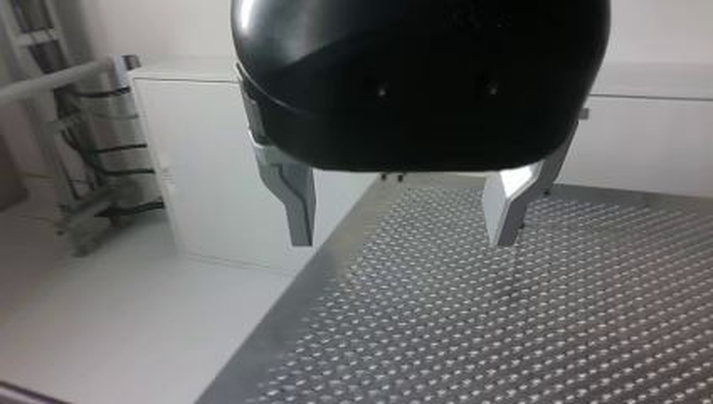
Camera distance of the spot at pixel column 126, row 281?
I'd estimate 1.9 m.
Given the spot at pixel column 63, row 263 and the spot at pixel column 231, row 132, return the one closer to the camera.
The nearer one is the spot at pixel column 231, row 132.
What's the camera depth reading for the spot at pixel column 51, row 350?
About 1.6 m from the camera.
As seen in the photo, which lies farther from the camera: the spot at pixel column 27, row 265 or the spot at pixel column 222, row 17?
The spot at pixel column 27, row 265 is the more distant one.
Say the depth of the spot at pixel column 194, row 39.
It's about 1.8 m away.
